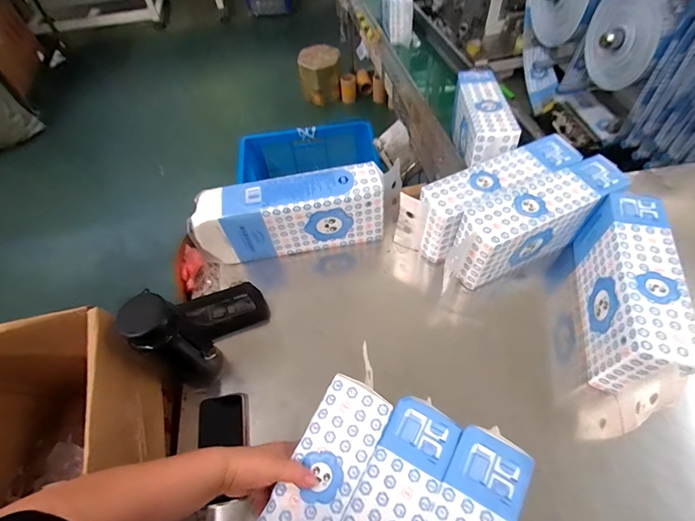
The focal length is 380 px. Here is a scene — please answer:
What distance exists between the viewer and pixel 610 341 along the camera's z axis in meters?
0.613

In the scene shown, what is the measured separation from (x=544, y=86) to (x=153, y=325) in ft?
7.668

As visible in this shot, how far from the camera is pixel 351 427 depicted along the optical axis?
48.4 centimetres

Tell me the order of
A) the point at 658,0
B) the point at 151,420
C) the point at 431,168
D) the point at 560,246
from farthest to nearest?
the point at 658,0 > the point at 431,168 > the point at 560,246 > the point at 151,420

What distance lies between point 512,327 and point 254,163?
3.809 feet

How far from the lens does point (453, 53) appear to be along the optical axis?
1.384 metres

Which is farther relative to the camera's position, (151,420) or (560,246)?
(560,246)

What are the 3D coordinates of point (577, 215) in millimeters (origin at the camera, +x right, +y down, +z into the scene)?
(432, -85, 706)

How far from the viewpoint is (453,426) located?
19.26 inches

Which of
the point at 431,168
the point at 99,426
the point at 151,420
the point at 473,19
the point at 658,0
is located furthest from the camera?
the point at 473,19

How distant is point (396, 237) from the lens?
0.838 m

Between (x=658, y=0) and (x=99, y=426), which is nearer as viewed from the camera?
(x=99, y=426)

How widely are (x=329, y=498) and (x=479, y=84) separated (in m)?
0.903

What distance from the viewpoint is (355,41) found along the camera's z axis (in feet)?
7.357

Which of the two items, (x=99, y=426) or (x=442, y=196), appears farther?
(x=442, y=196)

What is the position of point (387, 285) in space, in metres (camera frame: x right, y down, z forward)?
(0.097, 0.061, 0.904)

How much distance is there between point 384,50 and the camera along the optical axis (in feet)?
4.738

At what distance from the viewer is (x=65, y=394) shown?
0.722 m

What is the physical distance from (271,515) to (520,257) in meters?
0.612

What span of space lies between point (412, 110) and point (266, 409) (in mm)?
916

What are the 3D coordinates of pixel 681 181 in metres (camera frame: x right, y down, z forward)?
(0.782, -0.184, 0.880)

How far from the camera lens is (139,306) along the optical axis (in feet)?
1.768

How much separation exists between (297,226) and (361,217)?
13.7cm
